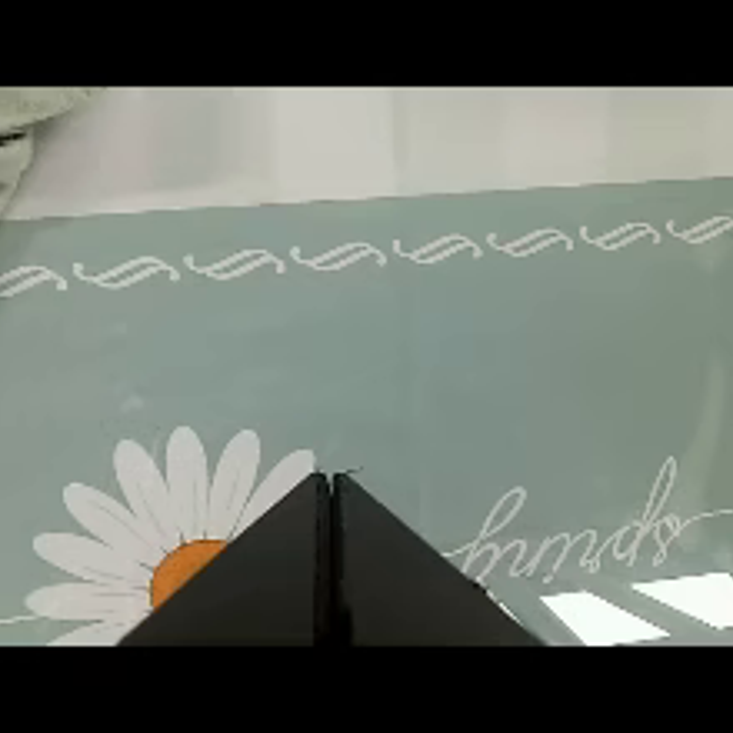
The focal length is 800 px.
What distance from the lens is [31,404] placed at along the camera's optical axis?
0.834 feet

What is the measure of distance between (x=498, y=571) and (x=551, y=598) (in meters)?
0.027

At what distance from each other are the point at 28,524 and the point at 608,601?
0.225m

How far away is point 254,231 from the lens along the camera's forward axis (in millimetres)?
263

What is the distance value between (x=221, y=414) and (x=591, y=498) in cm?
14.9

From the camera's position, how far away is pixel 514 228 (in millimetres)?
286

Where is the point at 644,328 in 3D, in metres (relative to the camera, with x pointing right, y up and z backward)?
(0.105, 0.015, -0.307)

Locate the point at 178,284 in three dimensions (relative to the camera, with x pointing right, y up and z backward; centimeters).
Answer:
(-6.1, 2.7, -25.9)

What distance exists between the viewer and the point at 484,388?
29.5 centimetres

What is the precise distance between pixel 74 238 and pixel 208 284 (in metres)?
0.044

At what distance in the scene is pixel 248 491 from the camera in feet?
0.915

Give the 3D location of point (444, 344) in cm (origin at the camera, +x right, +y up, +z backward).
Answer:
(2.8, 0.8, -28.8)

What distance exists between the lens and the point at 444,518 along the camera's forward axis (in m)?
0.301

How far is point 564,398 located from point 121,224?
17.1 cm

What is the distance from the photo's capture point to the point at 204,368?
0.875 feet

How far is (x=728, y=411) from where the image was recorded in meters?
0.324

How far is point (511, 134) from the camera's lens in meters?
0.279

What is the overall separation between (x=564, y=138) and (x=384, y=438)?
0.123 metres
